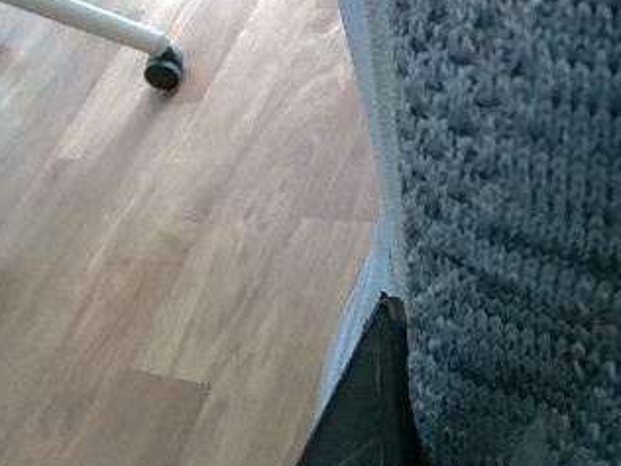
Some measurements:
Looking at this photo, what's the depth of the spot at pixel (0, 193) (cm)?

115.6 centimetres

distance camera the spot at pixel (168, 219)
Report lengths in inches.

37.2 inches

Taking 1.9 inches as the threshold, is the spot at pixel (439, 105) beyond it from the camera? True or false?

True

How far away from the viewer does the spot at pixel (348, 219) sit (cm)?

80.9 centimetres

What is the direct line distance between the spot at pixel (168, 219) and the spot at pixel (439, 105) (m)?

0.893 metres

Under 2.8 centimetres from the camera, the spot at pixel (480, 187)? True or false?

False

